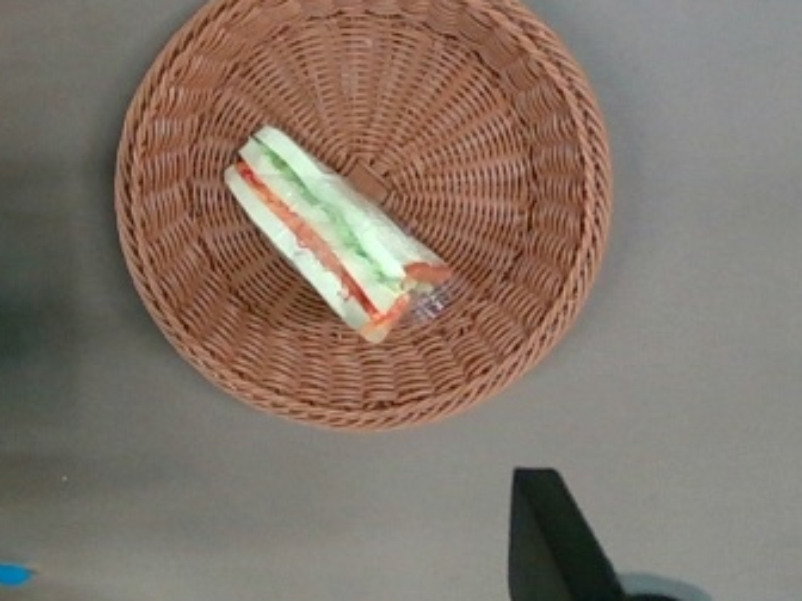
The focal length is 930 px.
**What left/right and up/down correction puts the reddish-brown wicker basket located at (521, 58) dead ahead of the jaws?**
Just 5.3 in to the right and 2.5 in up.

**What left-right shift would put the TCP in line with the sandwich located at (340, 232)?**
My estimate is 1.1 in to the right.

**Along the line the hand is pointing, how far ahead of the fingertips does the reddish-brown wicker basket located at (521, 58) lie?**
15.3 in in the pointing direction.

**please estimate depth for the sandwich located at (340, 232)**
20.2 in or so.

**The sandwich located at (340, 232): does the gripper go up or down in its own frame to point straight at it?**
To aim directly at the sandwich located at (340, 232), the end effector must shift, in its own frame, down.

